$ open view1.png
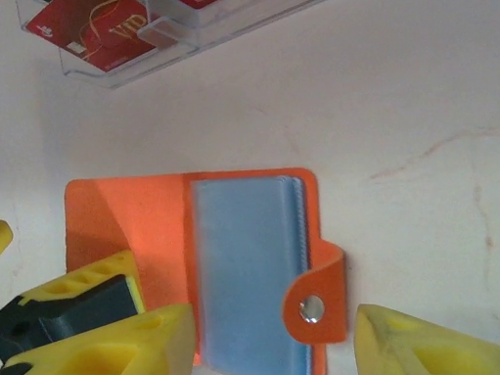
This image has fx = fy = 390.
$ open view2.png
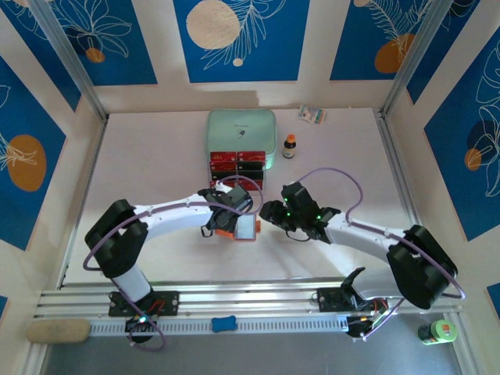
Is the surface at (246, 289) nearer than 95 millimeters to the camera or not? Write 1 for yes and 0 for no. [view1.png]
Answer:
0
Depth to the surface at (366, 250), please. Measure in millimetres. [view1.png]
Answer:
145 millimeters
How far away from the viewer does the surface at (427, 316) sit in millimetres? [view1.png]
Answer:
130 millimeters
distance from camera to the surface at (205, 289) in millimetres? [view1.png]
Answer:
193 millimeters
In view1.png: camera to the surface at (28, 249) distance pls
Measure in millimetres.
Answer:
412 millimeters
